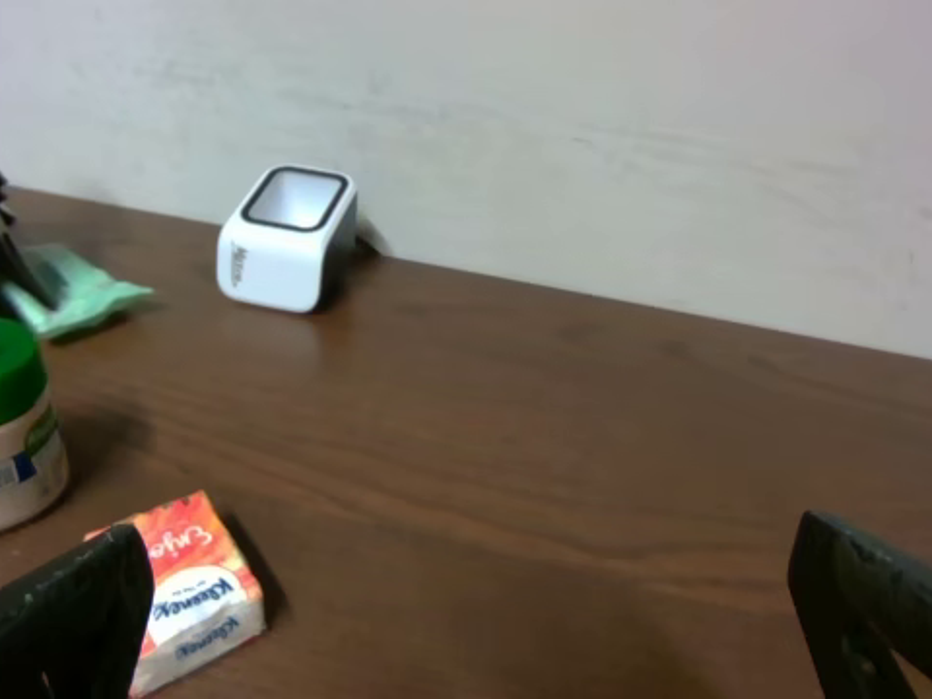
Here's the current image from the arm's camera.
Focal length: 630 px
**Question:** Output the position of the tissue pack minus the position of the fingertips, along camera axes x right, y up, z forward, in millimeters.
**Answer:** (-104, -58, 148)

**Question:** Output the position of the scanner minus the position of the fingertips, along camera axes x right, y up, z forward, in millimeters.
**Answer:** (-134, 118, 392)

